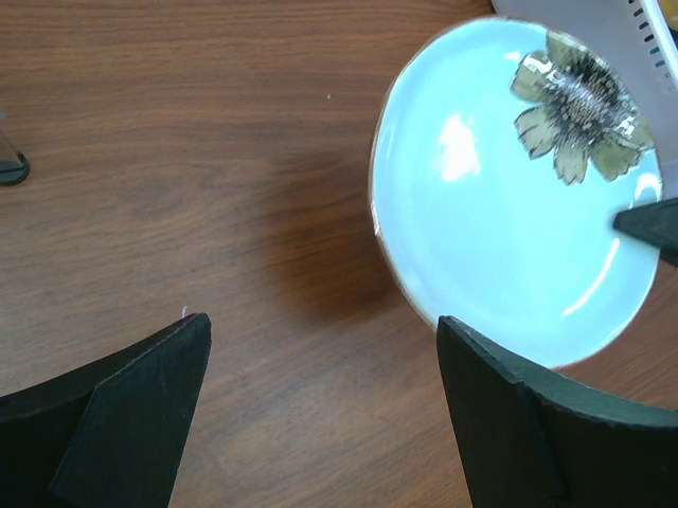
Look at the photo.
Compared with the point at (106, 388), is the point at (319, 442) farther from the camera?
Answer:
yep
Compared with the point at (555, 441), is the point at (504, 354) farther from the camera?
Answer:
yep
What's the depth to the point at (398, 447) in centimetres? A rough figure will do.
Answer:
33
Quick one: depth of the point at (231, 25) in centimetres? A rough figure will do.
Answer:
33
camera to the point at (254, 183) distance pls
Report lengths in centimetres. A rough figure will do.
Answer:
32
How far is it from the point at (254, 183) over to the point at (504, 354) in centimetres? A rough figure will do.
Answer:
25
